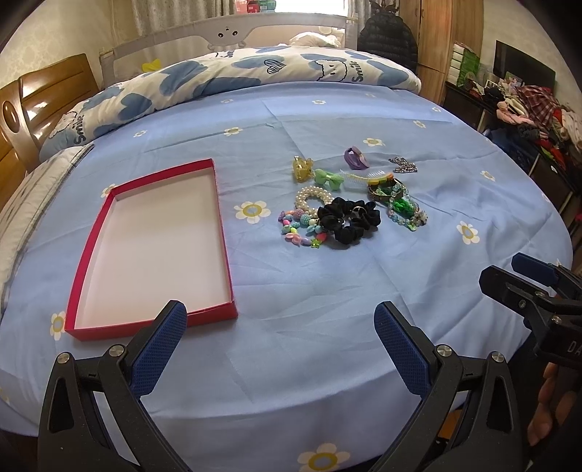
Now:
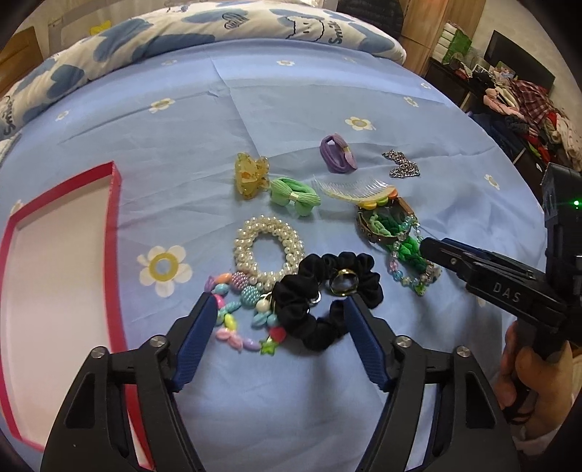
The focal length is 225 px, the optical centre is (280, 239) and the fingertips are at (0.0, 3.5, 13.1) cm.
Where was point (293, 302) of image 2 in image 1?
[328, 214]
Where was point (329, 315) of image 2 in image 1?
[350, 225]
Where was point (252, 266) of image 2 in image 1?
[305, 207]
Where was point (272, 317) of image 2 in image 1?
[318, 226]
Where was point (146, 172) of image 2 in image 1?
[233, 169]
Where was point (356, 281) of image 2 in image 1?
[365, 212]
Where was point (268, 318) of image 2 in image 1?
[316, 227]
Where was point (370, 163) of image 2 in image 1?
[379, 165]
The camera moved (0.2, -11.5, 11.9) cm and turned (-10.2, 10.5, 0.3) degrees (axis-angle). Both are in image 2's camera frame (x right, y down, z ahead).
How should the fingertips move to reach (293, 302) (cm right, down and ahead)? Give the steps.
Match in image 1: (328, 214)
Lens distortion: small
Without the rotation = (328, 214) rotated by (10.2, -10.5, -0.3) degrees = (287, 173)
Shift in y = 173 - 302 = -129 px
Pixels from centre = 173 - 239 = -66 px
Depth = (focal length * move down - pixels from centre * move ahead) / shift = (225 * (-11.5) - (-66) * 11.9) / (-129) = (-2587.5 - (-785.4)) / (-129) = -1802.1 / (-129) = 14.0 cm
Right of the camera = (x - centre x) * depth / focal length = (293 - 280) * 14.0 / 225 = 0.8 cm
Down from the camera = (y - centre y) * depth / focal length = (302 - 239) * 14.0 / 225 = 3.9 cm
From the fingertips = (right, down, depth) - fingertips = (0.8, 3.9, 14.0) - (0.0, 3.5, 13.1) = (0.8, 0.4, 0.9) cm
Between the fingers? maybe
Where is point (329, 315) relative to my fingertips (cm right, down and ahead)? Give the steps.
Match in image 1: (350, 225)
Lens distortion: small
Without the rotation = (350, 225) rotated by (10.2, -10.5, -0.3) degrees = (308, 185)
Shift in y = 185 - 315 = -130 px
Pixels from centre = 185 - 239 = -54 px
Depth = (focal length * move down - pixels from centre * move ahead) / shift = (225 * (-11.5) - (-54) * 11.9) / (-130) = (-2587.5 - (-642.6)) / (-130) = -1944.9 / (-130) = 15.0 cm
Right of the camera: about 3.4 cm
Down from the camera: about 5.4 cm
From the fingertips = (right, down, depth) - fingertips = (3.4, 5.4, 15.0) - (0.0, 3.5, 13.1) = (3.4, 1.9, 1.9) cm
Between the fingers? no
